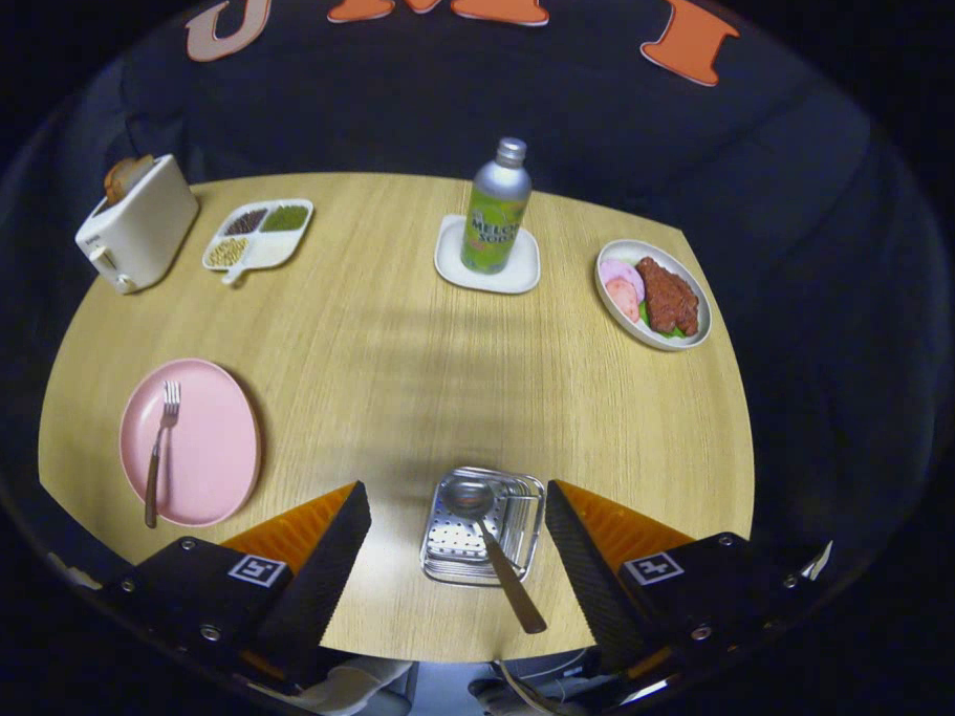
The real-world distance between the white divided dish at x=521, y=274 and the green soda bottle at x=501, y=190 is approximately 151 mm.
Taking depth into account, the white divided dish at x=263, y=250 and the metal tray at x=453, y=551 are 469 mm apart.
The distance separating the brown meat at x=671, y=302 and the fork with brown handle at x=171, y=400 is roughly 636 mm.
